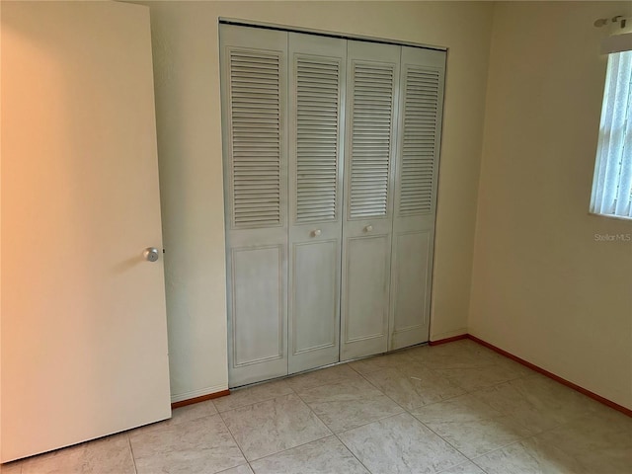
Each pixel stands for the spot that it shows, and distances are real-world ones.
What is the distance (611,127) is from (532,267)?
37.2 inches

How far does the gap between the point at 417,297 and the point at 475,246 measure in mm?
612

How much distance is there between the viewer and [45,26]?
1713 mm

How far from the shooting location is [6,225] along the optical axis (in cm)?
175

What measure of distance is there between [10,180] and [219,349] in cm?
130

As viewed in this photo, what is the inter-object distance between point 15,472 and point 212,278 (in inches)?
46.8

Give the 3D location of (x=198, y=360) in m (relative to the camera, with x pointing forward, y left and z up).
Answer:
(2.40, 0.65, -0.68)

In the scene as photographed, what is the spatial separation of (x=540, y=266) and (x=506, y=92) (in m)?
1.18

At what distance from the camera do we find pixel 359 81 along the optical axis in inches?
103

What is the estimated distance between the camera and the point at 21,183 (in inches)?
69.1

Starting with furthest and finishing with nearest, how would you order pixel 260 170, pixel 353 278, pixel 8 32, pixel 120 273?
pixel 353 278 > pixel 260 170 > pixel 120 273 > pixel 8 32

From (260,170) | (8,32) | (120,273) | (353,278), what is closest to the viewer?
(8,32)

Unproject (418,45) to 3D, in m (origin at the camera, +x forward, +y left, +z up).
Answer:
(2.75, -0.65, 1.21)

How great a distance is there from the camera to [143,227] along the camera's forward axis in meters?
2.00

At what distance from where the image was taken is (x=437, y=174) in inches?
118

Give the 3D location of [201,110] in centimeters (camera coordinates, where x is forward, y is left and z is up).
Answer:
(218, 57, 64)

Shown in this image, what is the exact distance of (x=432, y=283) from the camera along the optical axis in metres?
3.16

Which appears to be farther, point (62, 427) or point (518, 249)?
point (518, 249)

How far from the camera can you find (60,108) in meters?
1.78

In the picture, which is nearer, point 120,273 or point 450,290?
point 120,273

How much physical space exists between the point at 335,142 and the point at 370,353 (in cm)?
145

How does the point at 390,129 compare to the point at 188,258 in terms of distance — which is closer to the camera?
the point at 188,258

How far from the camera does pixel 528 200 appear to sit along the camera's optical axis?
2.82 meters
